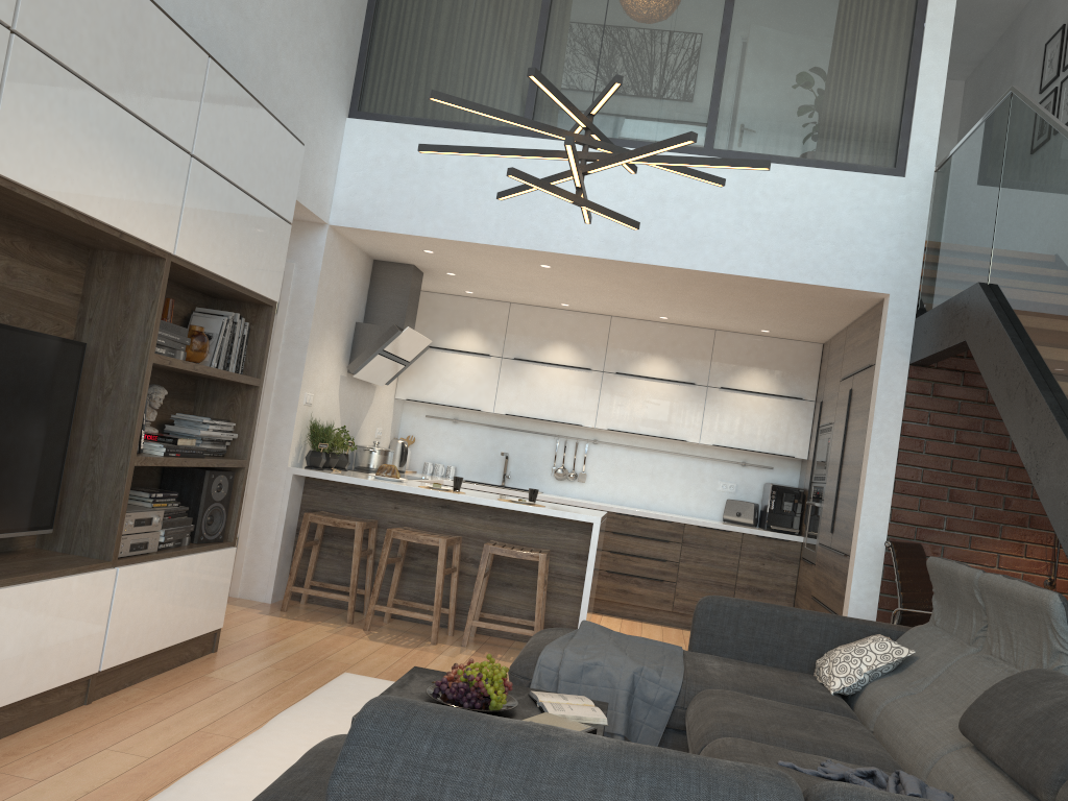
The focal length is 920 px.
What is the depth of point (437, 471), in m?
7.976
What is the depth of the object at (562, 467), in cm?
792.5
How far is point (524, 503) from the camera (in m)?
5.745
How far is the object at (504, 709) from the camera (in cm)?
292.5
